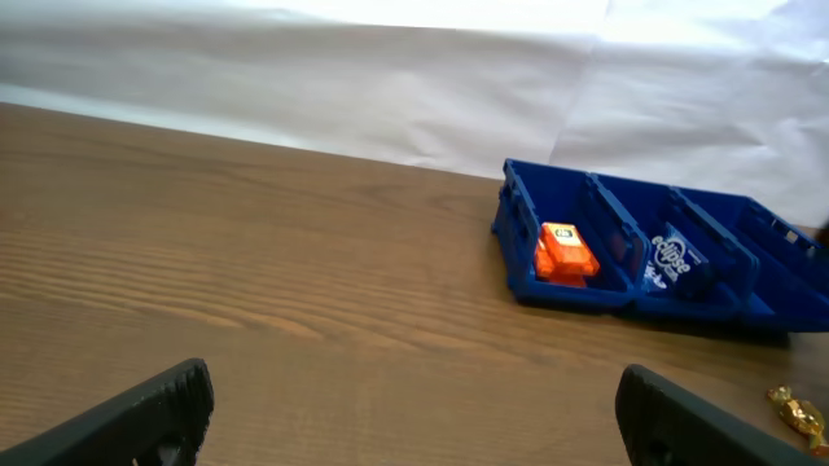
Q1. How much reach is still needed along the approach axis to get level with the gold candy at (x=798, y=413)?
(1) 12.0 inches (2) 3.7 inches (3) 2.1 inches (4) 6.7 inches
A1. (4)

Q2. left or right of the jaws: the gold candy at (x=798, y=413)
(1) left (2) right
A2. (2)

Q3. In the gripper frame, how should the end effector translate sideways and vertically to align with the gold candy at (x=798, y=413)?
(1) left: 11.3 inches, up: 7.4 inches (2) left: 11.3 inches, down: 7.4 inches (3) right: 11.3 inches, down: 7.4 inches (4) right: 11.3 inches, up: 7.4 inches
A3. (3)

